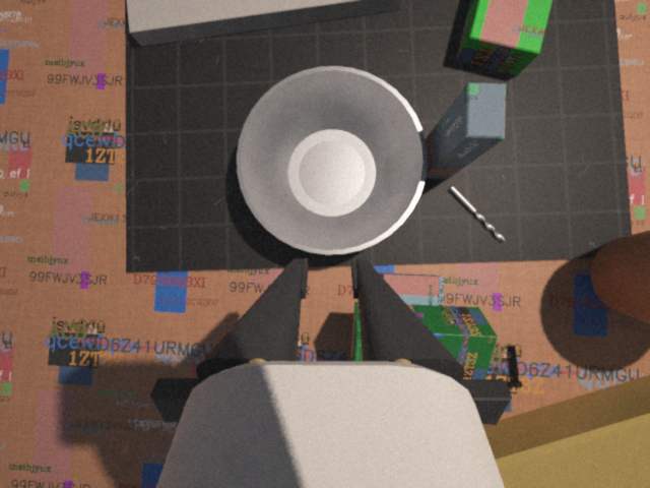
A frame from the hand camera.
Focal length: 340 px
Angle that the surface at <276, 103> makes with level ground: 66°
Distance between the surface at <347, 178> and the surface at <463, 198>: 8.9 cm
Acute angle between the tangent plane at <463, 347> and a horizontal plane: 27°
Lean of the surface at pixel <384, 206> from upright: 41°
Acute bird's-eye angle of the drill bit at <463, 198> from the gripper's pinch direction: 47°
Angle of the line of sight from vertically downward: 3°
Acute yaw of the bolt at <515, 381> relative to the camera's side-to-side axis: 86°
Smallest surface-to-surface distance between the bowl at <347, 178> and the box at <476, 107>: 0.7 cm
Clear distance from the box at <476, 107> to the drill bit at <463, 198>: 0.6 cm
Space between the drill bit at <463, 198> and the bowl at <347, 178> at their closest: 4.1 cm
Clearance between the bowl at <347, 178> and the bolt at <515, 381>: 13.0 cm
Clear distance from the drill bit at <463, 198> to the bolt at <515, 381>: 7.8 cm
